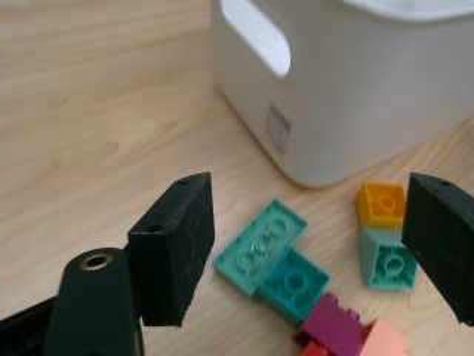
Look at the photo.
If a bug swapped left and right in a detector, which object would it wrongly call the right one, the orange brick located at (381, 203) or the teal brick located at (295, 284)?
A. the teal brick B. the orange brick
A
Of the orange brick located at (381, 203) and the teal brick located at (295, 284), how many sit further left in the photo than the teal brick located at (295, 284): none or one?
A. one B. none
B
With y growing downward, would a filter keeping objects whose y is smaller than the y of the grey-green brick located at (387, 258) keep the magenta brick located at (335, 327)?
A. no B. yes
A
